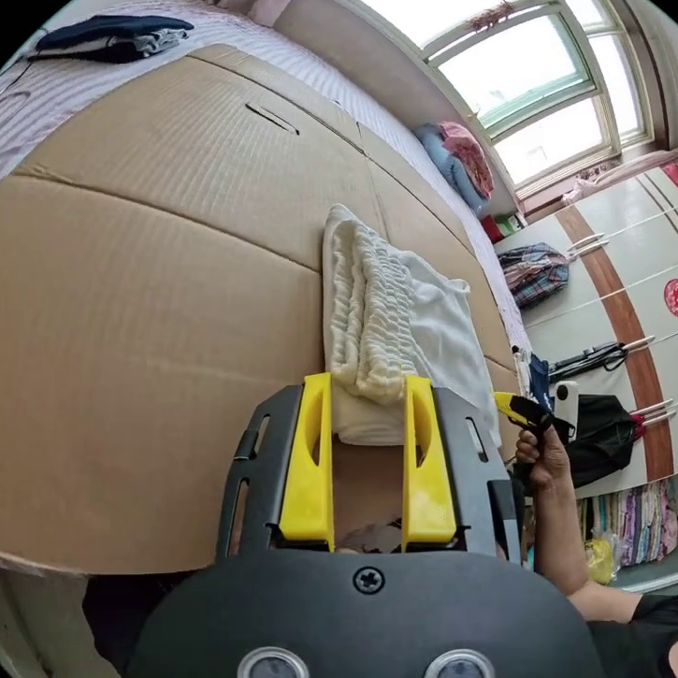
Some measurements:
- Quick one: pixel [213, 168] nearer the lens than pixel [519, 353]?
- Yes
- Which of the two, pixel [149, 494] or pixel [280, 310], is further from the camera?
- Pixel [280, 310]
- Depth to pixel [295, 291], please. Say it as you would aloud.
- Thirty-two centimetres
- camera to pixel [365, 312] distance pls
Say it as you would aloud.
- Twenty-nine centimetres
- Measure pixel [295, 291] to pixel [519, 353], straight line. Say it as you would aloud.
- One hundred twenty-eight centimetres
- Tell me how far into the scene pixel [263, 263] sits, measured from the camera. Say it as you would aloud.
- Thirty centimetres
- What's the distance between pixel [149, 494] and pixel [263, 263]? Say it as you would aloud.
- Twenty-six centimetres
